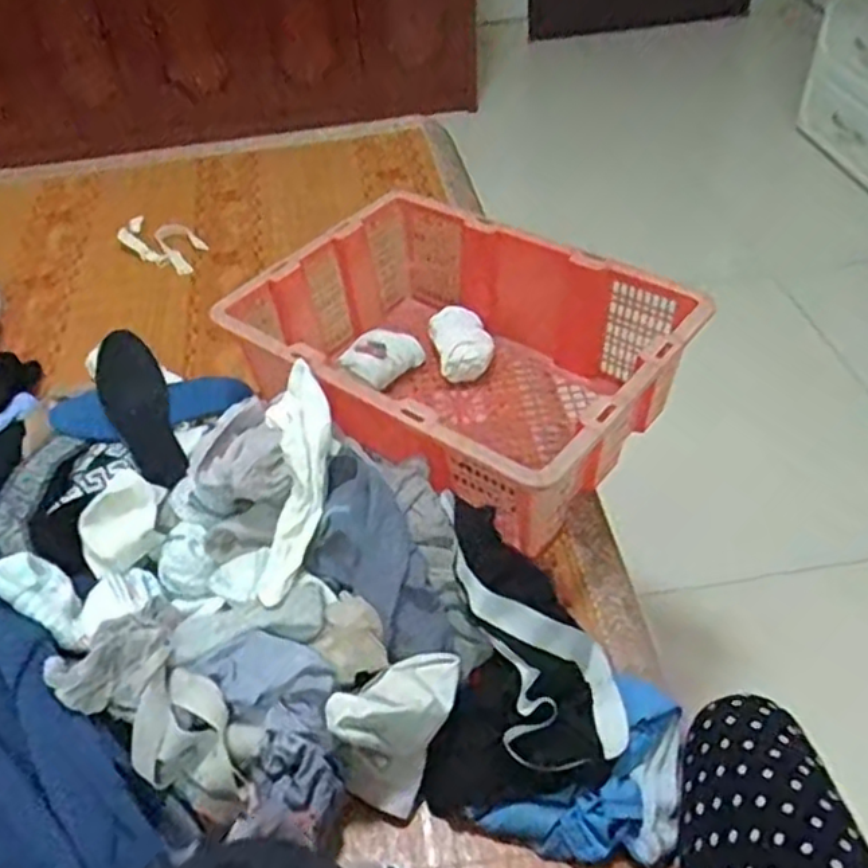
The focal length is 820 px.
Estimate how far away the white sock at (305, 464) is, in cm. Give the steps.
Edge pixels: (295, 359), (283, 598)
Real span ≈ 22.8 cm
Span in the image = √((295 − 283)² + (598 − 359)²) = 239 px
Depth = focal length × real span ÷ span in the image = 820 × 22.8 ÷ 239 = 78.2 cm
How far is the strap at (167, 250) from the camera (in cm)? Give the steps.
Edge pixels: (129, 220), (208, 250)
Real span ≈ 13.9 cm
Span in the image = √((208 − 129)² + (250 − 220)²) = 85 px
Depth = focal length × real span ÷ span in the image = 820 × 13.9 ÷ 85 = 134.1 cm
